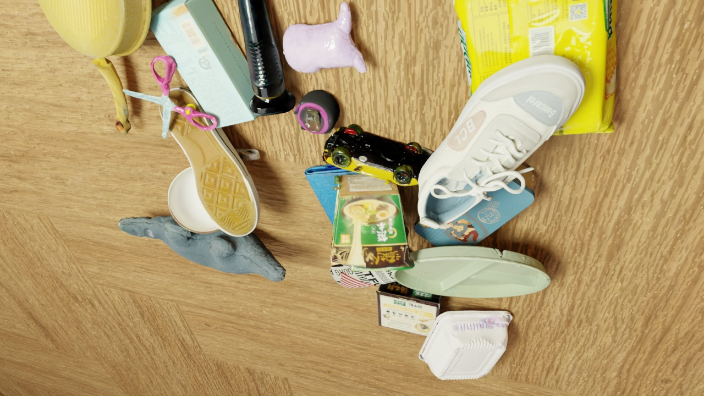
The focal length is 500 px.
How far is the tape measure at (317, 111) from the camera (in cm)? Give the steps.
Opposite edges: (294, 111), (339, 111)
Real size across the line of sight ≈ 6.1 cm
Size in pixels = 339 - 294 = 45 px
Depth = focal length · real size / size in pixels = 500 · 6.1 / 45 = 67.8 cm
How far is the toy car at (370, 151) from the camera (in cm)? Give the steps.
Opposite edges: (327, 139), (420, 168)
Real size across the line of sight ≈ 13.3 cm
Size in pixels = √((420 - 327)² + (168 - 139)²) = 97 px
Depth = focal length · real size / size in pixels = 500 · 13.3 / 97 = 68.6 cm
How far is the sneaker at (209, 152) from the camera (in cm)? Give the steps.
Opposite edges: (176, 87), (248, 234)
Real size across the line of sight ≈ 25.2 cm
Size in pixels = √((248 - 176)² + (234 - 87)²) = 164 px
Depth = focal length · real size / size in pixels = 500 · 25.2 / 164 = 76.8 cm
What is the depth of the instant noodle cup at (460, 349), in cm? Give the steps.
Opposite edges: (422, 345), (507, 345)
Real size across the line of sight ≈ 15.1 cm
Size in pixels = 507 - 422 = 85 px
Depth = focal length · real size / size in pixels = 500 · 15.1 / 85 = 88.8 cm
